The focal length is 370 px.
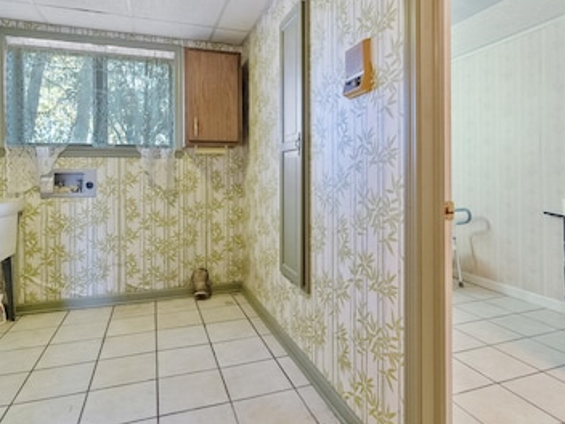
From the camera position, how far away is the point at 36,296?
9.89ft

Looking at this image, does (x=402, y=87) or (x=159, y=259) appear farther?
(x=159, y=259)

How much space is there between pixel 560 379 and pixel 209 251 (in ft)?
8.53

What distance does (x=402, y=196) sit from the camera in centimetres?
124

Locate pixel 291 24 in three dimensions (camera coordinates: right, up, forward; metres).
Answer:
(0.05, 1.11, 2.09)

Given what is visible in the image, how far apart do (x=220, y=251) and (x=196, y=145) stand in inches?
39.6

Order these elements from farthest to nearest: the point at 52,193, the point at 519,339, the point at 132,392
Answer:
the point at 52,193 → the point at 519,339 → the point at 132,392

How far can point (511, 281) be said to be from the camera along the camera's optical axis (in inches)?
134

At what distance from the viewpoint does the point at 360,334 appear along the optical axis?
1556 millimetres

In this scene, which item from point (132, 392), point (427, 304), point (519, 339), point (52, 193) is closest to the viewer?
point (427, 304)

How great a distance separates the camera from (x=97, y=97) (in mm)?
2978

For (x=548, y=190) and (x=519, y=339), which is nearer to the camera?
(x=519, y=339)

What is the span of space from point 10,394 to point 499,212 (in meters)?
3.83

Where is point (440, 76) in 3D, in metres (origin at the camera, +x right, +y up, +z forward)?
(0.49, 0.43, 1.13)

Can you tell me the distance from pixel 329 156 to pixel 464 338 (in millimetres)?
1645

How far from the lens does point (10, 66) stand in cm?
278

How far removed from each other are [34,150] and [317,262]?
2470 millimetres

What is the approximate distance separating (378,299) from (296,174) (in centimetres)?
92

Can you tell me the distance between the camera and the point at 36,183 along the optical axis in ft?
9.64

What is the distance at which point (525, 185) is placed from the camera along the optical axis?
3242 mm

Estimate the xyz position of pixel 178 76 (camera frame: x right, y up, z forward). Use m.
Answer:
(-0.90, 1.20, 3.14)

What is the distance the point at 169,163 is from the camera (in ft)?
10.6

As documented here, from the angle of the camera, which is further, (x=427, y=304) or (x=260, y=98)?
(x=260, y=98)
